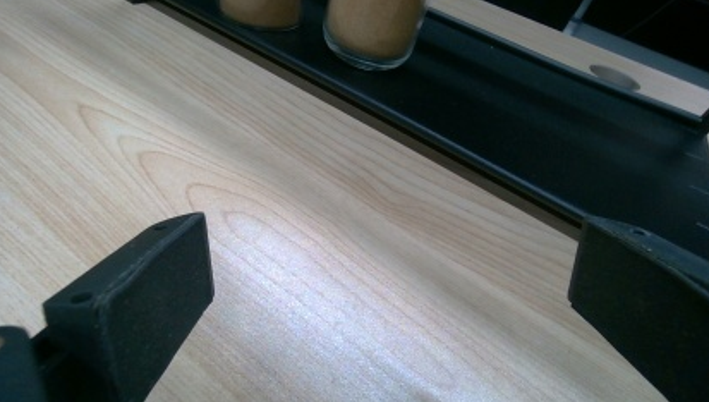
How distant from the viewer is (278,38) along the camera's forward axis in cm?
27.3

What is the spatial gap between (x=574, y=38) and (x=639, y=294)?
0.416 m

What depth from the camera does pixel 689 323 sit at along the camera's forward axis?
6.4cm

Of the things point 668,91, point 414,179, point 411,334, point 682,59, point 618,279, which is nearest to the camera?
point 618,279

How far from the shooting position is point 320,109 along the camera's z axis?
0.239 m

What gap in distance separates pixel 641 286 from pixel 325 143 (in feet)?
0.550

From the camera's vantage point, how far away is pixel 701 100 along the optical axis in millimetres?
333

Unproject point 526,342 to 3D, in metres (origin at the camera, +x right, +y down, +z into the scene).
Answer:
(0.069, 0.057, 0.150)

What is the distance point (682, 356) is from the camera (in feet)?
0.216

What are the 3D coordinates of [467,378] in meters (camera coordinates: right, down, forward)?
(0.041, 0.065, 0.136)

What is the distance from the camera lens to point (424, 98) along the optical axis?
0.816 ft

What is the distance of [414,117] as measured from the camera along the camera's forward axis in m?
0.228

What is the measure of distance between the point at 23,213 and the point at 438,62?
271 millimetres

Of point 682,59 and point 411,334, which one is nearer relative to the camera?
point 411,334

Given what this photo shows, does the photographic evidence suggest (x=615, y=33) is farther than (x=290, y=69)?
Yes

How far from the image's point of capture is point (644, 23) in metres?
1.440

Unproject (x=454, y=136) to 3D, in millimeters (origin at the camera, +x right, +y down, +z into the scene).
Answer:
(59, -38, 221)

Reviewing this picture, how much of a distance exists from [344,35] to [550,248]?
0.186m

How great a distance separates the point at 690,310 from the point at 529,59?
0.324 meters

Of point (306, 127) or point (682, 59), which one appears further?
point (682, 59)

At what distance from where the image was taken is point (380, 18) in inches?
9.48

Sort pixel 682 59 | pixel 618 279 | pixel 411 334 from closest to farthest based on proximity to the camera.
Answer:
pixel 618 279
pixel 411 334
pixel 682 59

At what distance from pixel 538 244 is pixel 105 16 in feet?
1.091
